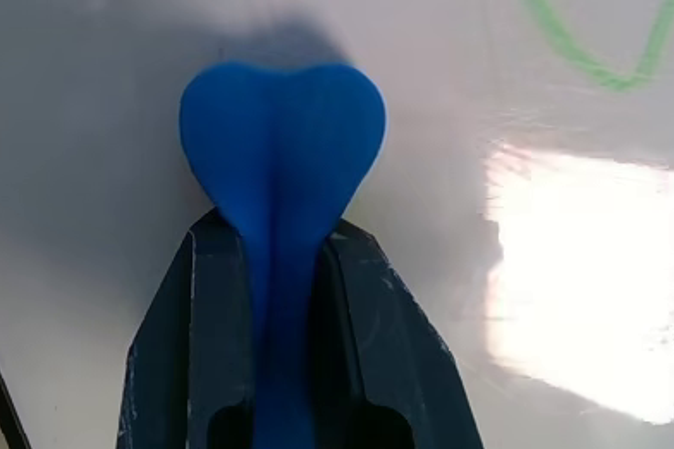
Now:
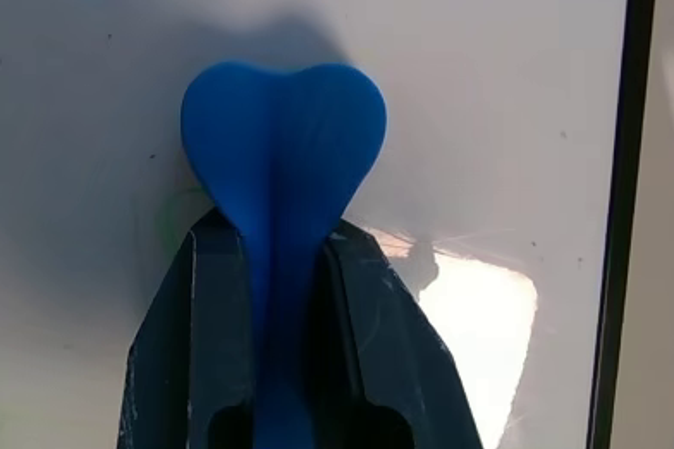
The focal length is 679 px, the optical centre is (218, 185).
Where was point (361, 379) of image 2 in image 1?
on the gripper
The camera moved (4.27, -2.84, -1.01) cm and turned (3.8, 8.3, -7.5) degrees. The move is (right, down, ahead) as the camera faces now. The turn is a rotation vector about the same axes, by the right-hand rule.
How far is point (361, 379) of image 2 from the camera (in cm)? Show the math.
Same point in image 1: it moves with the camera, so can't triangulate
Depth ~ 8.1 cm
